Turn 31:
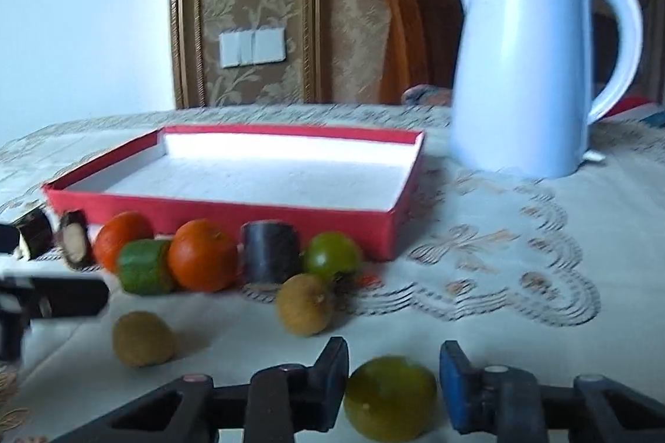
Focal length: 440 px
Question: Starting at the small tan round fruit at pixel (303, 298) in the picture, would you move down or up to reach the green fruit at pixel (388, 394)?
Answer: down

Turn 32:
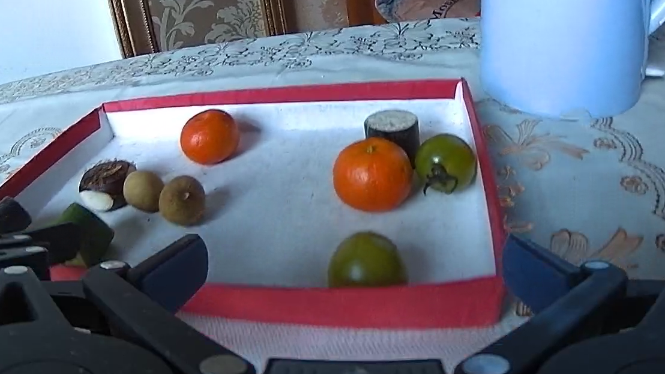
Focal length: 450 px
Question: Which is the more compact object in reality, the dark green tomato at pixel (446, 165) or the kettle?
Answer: dark green tomato

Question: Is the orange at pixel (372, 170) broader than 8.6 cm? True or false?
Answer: False.

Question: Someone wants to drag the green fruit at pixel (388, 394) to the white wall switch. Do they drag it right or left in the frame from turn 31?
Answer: left

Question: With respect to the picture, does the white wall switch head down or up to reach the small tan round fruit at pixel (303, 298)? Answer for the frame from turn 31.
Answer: down

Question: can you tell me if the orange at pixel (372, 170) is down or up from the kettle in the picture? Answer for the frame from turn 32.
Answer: down

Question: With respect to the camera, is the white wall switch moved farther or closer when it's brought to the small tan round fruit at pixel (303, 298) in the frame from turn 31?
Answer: closer

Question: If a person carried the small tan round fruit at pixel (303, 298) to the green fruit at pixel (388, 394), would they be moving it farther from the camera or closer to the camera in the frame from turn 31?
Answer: closer

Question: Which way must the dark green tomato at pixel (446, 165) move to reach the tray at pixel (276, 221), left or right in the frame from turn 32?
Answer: left

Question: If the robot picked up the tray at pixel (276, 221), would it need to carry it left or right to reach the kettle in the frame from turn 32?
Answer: right

